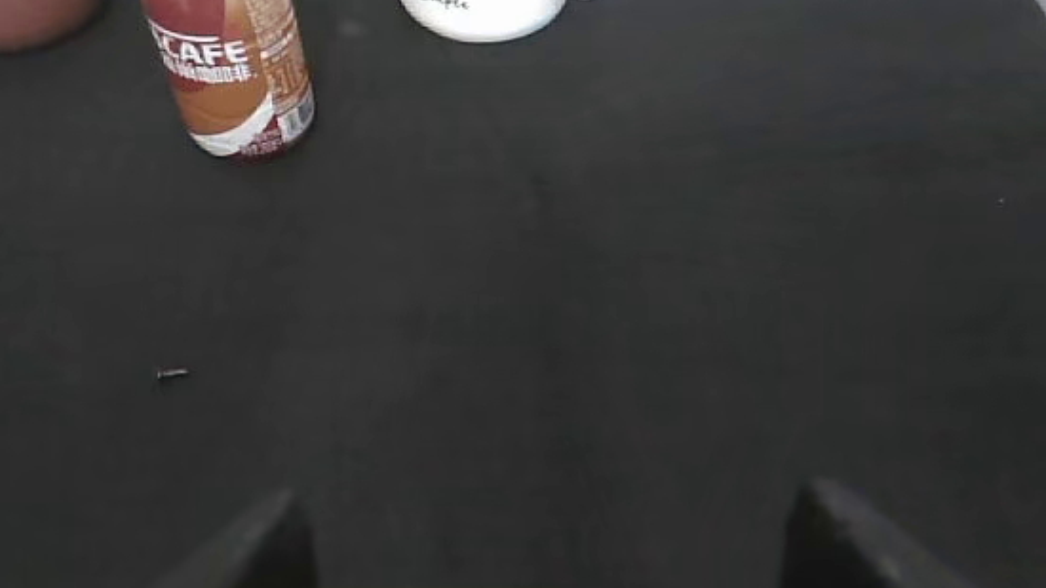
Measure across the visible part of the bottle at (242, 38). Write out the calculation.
Physical span ≈ 5.2 cm
Endpoints: (160, 58), (297, 25)
Apparent span = √((297 − 160)² + (58 − 25)²) = 141 px
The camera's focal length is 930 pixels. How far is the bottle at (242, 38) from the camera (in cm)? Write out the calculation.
Distance from the camera = focal length × physical span ÷ apparent span = 930 × 5.2 ÷ 141 = 34.3 cm
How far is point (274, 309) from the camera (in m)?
0.347
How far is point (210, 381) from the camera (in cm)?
32.8
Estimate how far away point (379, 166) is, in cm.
39.3
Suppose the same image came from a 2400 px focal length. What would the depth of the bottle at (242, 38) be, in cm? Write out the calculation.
Distance from the camera = focal length × physical span ÷ apparent span = 2400 × 5.2 ÷ 141 = 88.5 cm
